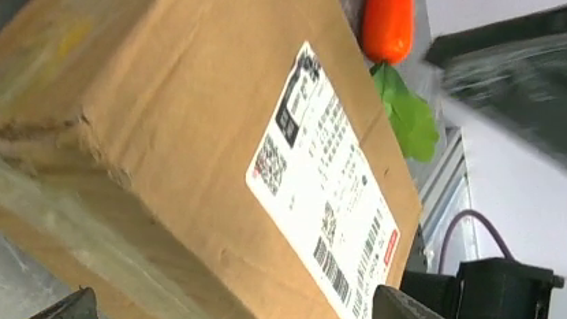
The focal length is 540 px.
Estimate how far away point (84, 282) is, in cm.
24.3
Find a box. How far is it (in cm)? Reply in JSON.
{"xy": [170, 130], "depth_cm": 14.9}
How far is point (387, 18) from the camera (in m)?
0.464
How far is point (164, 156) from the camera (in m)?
0.147
